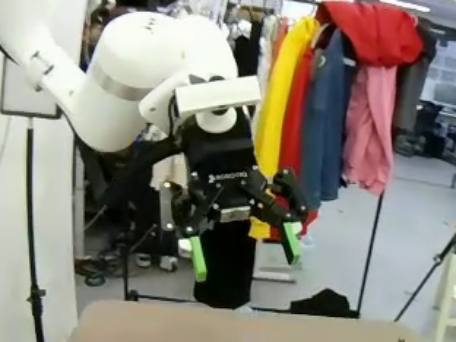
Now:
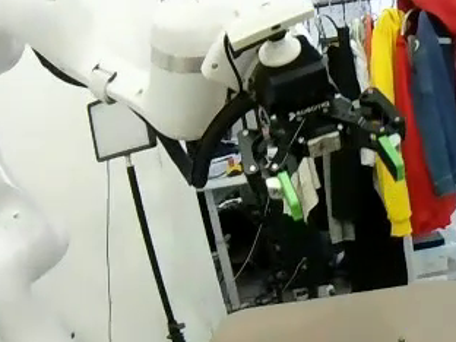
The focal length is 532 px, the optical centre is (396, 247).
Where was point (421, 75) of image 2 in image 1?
[318, 91]
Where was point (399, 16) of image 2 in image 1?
[314, 27]
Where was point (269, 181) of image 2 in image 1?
[180, 238]
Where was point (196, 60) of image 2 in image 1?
[133, 90]
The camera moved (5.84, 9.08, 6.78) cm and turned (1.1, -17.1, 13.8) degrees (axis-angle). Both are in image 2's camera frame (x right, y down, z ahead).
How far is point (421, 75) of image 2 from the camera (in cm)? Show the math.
In image 1: (318, 91)
Lens distortion: too large to triangulate
Estimated depth ~ 167.6 cm
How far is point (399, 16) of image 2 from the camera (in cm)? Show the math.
In image 1: (314, 27)
Lens distortion: too large to triangulate
Estimated depth ~ 169.9 cm
